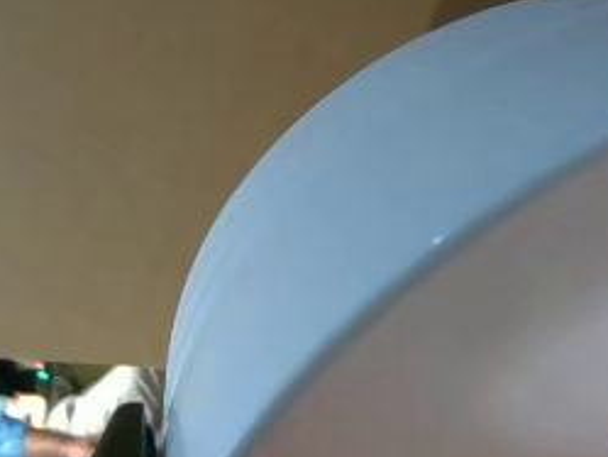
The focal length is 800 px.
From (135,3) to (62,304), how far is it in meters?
0.20

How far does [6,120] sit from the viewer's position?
0.40 m

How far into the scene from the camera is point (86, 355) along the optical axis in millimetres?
508

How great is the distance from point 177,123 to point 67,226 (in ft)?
0.29

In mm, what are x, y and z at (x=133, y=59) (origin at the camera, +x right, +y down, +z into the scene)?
(-91, -89, 406)

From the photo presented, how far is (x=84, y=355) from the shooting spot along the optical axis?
508mm

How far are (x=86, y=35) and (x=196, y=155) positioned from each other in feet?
0.31

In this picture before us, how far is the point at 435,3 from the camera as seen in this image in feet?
1.44

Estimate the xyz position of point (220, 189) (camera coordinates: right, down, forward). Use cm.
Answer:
(-5.0, -2.3, 46.7)

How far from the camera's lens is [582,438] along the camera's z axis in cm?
15.4

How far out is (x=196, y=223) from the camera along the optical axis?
18.71 inches

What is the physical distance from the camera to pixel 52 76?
398 mm

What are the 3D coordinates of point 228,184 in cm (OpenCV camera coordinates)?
(-4.6, -2.6, 46.6)

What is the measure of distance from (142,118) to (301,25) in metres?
0.10

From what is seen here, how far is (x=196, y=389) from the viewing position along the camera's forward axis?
8.0 cm

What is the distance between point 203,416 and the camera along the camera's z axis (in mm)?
74
